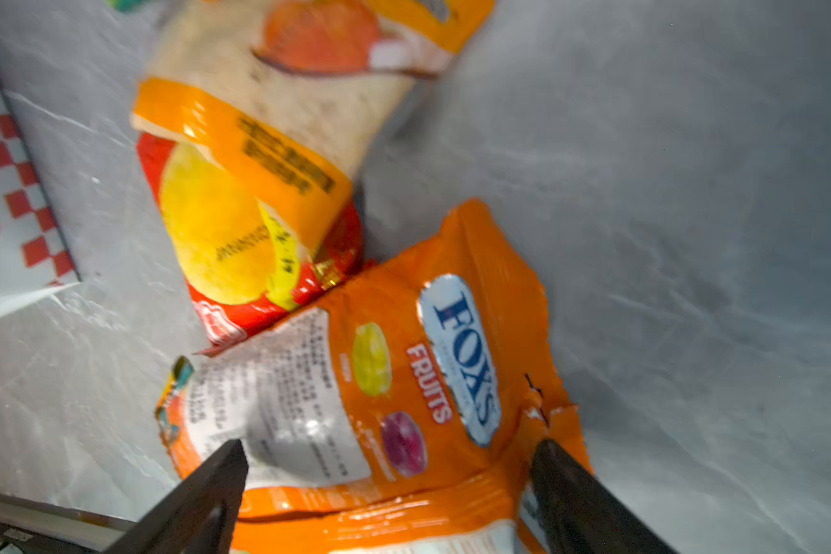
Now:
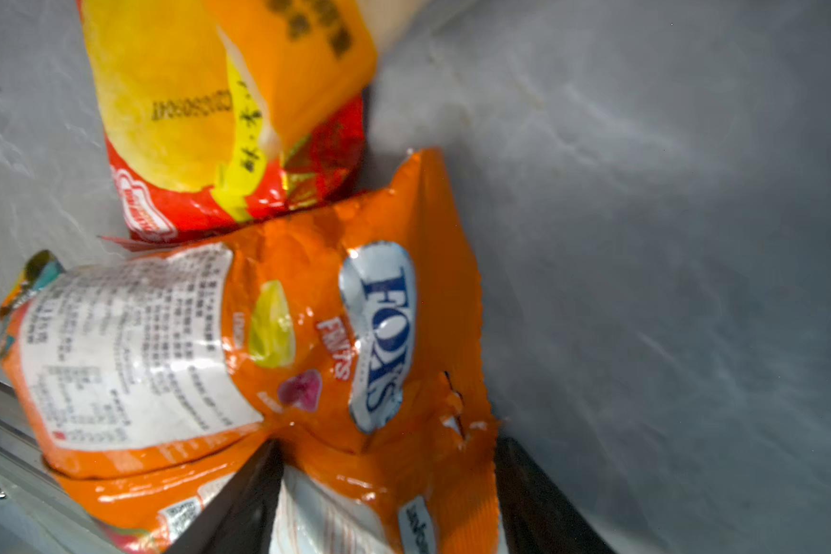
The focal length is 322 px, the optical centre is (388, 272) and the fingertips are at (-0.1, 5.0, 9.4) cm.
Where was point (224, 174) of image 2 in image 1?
[273, 280]
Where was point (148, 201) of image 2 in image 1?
[224, 317]
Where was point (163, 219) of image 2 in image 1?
[235, 327]
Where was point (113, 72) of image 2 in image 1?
[187, 239]
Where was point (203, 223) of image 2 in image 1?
[263, 319]
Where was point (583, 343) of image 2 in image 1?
[574, 317]
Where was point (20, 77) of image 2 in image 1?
[113, 261]
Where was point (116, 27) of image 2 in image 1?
[185, 211]
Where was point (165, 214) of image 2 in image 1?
[236, 322]
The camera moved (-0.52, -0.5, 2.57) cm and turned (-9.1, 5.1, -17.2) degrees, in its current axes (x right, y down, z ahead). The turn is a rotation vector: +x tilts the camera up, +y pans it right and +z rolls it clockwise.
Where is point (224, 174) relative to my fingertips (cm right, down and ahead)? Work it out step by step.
Match in image 1: (273, 280)
Lens distortion: small
Corrected for the turn = (273, 280) rotated by (9.1, -5.1, 17.2) degrees = (248, 188)
Disparity in x = 248 − 224 = 24 px
Pixels from centre = 248 − 388 = -140 px
Depth = (focal length × move right − pixels from centre × move ahead) / disparity = (322 × (-0.52) − (-140) × 2.57) / 24 = (-167.44 − (-359.8)) / 24 = 192.36 / 24 = 8.0 cm
Right of the camera = (x − centre x) × depth / focal length = (224 − 388) × 8.0 / 322 = -4.1 cm
Down from the camera = (y − centre y) × depth / focal length = (174 − 272) × 8.0 / 322 = -2.4 cm
Offset = (right, down, depth) − fingertips = (-4.1, -2.4, 8.0) − (-0.1, 5.0, 9.4) = (-4.0, -7.4, -1.4) cm
Between the fingers? no
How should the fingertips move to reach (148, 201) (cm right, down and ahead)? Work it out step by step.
Match in image 1: (224, 317)
Lens distortion: small
Corrected for the turn = (224, 317) rotated by (9.1, -5.1, 17.2) degrees = (187, 210)
Disparity in x = 187 − 148 = 39 px
Pixels from centre = 187 − 388 = -201 px
Depth = (focal length × move right − pixels from centre × move ahead) / disparity = (322 × (-0.52) − (-201) × 2.57) / 39 = (-167.44 − (-516.57)) / 39 = 349.13 / 39 = 9.0 cm
Right of the camera = (x − centre x) × depth / focal length = (148 − 388) × 9.0 / 322 = -6.7 cm
Down from the camera = (y − centre y) × depth / focal length = (201 − 272) × 9.0 / 322 = -2.0 cm
Offset = (right, down, depth) − fingertips = (-6.7, -2.0, 9.0) − (-0.1, 5.0, 9.4) = (-6.6, -7.0, -0.4) cm
Between the fingers? no
